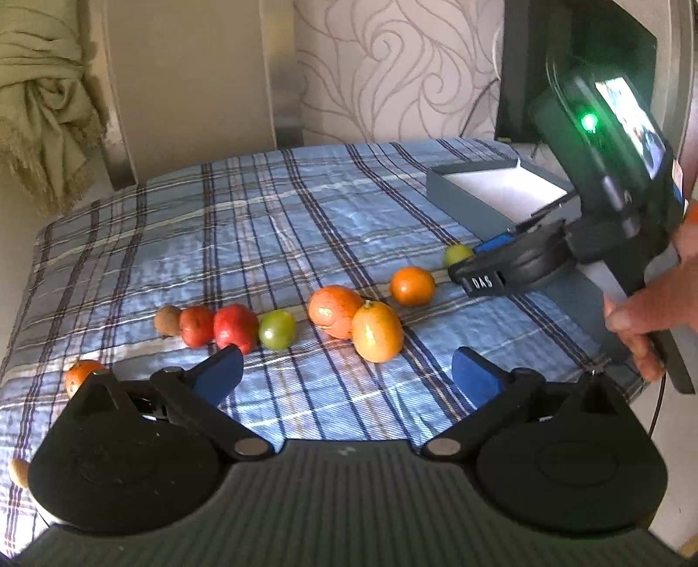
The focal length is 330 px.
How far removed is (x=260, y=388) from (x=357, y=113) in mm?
605

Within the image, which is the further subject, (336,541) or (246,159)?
(246,159)

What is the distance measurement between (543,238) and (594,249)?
0.094ft

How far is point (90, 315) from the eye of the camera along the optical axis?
245 mm

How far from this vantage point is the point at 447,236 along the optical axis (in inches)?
12.80

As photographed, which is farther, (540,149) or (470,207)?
(540,149)

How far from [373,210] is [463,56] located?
1.772ft

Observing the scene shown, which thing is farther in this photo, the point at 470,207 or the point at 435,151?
the point at 435,151

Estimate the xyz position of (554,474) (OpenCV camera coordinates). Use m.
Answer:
(0.038, 0.036, 0.042)

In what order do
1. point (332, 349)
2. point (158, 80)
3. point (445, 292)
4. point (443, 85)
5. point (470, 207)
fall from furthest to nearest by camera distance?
point (443, 85) > point (158, 80) > point (470, 207) > point (445, 292) > point (332, 349)

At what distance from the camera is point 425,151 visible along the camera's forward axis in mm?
530

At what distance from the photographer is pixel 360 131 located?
65.4 cm

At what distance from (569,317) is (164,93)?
64.9 centimetres

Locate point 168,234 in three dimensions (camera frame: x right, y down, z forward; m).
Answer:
(-0.218, -0.048, 0.352)

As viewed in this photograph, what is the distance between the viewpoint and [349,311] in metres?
0.210

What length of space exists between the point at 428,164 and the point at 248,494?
20.31 inches

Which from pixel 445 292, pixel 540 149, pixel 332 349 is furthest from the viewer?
pixel 540 149

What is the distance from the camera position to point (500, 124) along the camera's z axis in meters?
0.643

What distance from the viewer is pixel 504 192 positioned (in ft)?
1.308

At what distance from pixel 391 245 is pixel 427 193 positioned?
0.116m

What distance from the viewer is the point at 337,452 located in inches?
2.34

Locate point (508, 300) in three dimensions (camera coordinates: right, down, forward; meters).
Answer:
(0.128, 0.021, 0.240)

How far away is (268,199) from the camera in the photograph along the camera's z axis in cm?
40.8
